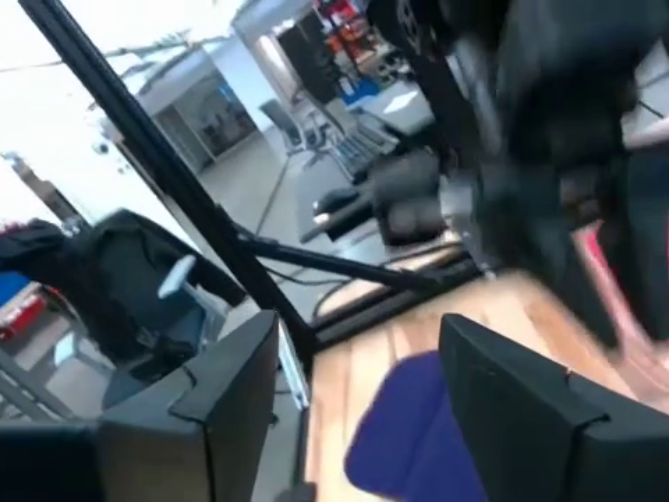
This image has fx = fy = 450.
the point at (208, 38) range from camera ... 4.84 m
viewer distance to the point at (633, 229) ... 0.19 m
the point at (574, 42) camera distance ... 0.17 m
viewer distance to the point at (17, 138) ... 3.52 m
